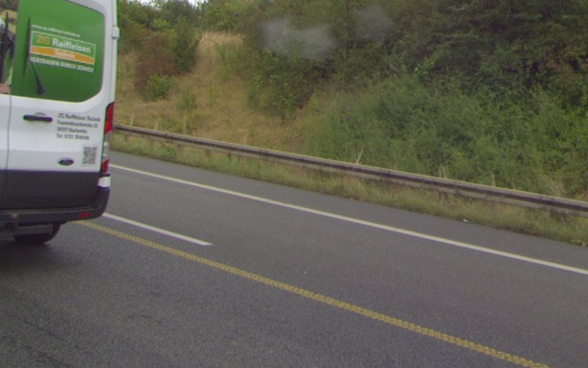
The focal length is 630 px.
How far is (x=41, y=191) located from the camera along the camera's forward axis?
532cm

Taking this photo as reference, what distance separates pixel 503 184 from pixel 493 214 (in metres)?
2.62

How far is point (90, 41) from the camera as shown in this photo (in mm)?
5587

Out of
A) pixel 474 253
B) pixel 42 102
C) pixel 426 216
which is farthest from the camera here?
pixel 426 216

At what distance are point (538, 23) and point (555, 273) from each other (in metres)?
13.9

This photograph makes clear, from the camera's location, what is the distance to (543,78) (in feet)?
62.4

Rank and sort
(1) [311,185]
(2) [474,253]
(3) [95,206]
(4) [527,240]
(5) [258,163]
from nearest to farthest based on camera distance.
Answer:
(3) [95,206] < (2) [474,253] < (4) [527,240] < (1) [311,185] < (5) [258,163]

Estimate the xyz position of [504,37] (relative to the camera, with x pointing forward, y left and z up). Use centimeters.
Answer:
(1993, -701, 469)

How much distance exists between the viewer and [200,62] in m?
32.6

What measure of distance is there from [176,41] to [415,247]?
82.4 ft

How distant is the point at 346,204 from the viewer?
13428mm

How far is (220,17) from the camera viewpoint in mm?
37521

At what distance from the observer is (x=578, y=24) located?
18.3 metres

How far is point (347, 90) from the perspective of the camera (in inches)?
924

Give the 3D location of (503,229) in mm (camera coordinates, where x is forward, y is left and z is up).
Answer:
(12011, -4120, -892)

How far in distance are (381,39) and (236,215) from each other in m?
17.5

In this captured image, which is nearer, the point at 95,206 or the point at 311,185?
the point at 95,206

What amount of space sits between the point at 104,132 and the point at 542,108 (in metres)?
14.4

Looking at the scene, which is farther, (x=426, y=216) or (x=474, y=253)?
(x=426, y=216)

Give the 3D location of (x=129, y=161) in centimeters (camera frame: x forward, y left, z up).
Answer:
(598, 142, 20)

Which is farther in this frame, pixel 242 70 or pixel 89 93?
pixel 242 70

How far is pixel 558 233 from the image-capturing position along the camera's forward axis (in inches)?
454

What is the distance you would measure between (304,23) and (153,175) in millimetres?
15610
